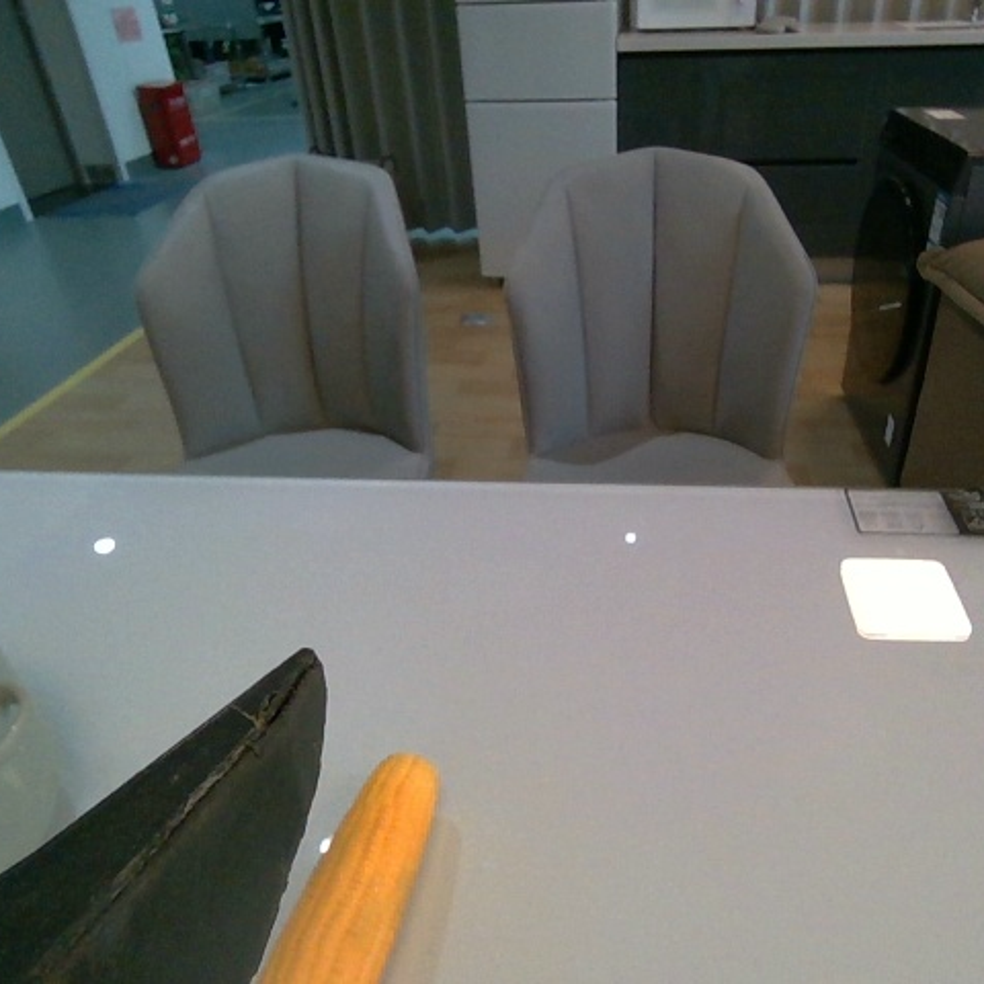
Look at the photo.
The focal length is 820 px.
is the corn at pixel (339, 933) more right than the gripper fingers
no
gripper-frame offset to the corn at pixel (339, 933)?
left 123 mm, down 282 mm and forward 142 mm
